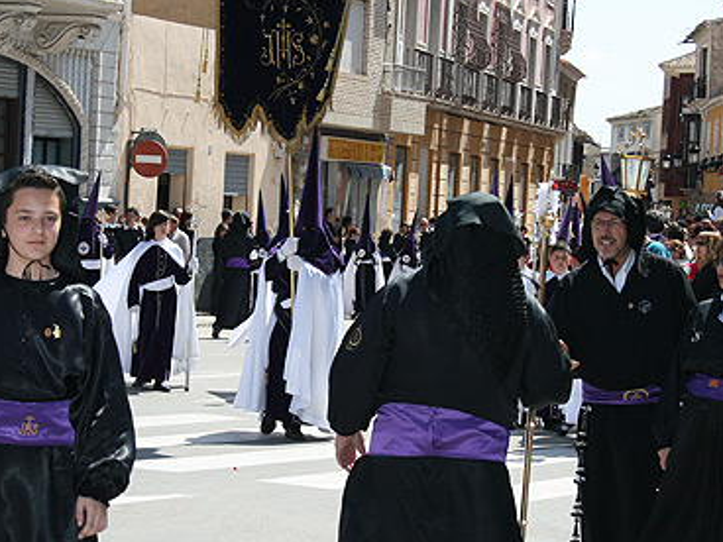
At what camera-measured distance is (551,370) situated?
5.85 m

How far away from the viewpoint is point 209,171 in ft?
104

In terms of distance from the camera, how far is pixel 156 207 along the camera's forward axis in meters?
29.8

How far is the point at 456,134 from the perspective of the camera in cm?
4719

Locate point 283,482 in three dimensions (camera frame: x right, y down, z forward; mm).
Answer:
(-545, 1482, 11861)

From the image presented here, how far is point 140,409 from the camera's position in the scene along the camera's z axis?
15880 mm

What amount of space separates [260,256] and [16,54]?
9056 millimetres

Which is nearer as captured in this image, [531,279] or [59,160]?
[531,279]

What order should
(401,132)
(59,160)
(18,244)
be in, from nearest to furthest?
1. (18,244)
2. (59,160)
3. (401,132)

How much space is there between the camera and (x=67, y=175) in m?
5.63

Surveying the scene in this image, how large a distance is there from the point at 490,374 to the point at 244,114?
39.2ft

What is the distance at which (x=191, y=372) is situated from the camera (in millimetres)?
19691

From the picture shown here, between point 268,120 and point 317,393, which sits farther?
point 268,120

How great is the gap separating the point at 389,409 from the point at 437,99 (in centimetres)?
3856

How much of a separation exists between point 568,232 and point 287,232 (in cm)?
347

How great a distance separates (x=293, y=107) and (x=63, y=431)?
11921 millimetres

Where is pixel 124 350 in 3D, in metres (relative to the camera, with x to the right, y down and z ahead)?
(-2.48, 0.83, 17.63)

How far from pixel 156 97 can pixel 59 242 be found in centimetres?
2443

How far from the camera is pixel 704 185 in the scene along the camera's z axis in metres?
79.2

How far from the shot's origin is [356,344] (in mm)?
5737

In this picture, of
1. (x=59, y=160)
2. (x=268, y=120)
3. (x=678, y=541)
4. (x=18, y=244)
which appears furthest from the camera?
(x=59, y=160)

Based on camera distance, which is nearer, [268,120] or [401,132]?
[268,120]

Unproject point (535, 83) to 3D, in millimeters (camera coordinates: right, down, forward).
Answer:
(5971, -6450, 58442)
